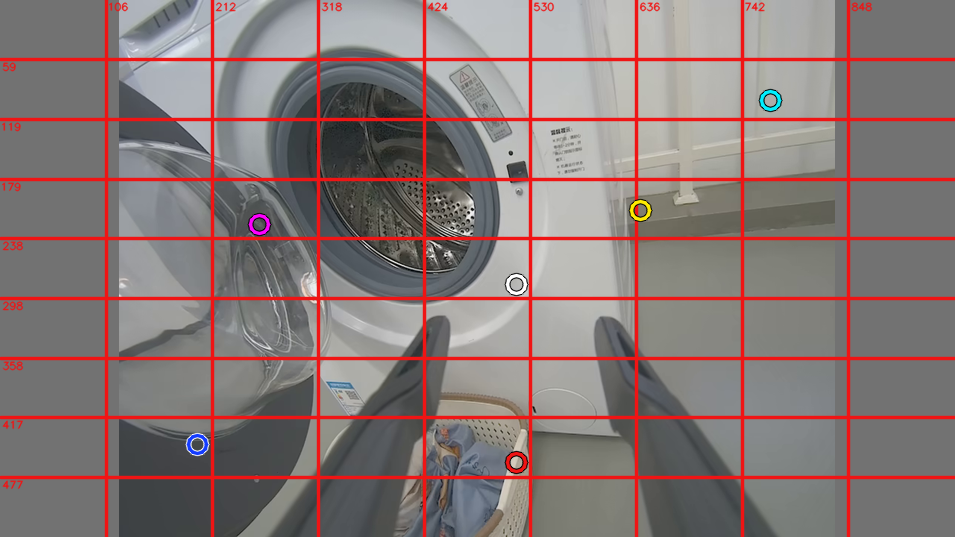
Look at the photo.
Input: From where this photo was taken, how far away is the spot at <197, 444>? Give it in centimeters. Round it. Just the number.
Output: 30
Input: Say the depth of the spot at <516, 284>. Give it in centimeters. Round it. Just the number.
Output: 47
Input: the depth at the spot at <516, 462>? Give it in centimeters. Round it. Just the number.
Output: 41
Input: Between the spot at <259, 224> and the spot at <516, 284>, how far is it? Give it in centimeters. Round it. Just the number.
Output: 29
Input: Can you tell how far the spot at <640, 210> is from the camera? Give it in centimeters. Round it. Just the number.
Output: 111
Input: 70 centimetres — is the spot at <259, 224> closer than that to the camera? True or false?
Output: True.
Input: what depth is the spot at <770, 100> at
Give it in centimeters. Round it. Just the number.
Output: 91
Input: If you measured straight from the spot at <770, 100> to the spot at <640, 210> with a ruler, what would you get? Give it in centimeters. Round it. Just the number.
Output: 45
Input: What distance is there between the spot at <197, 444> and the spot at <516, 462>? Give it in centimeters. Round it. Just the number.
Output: 30
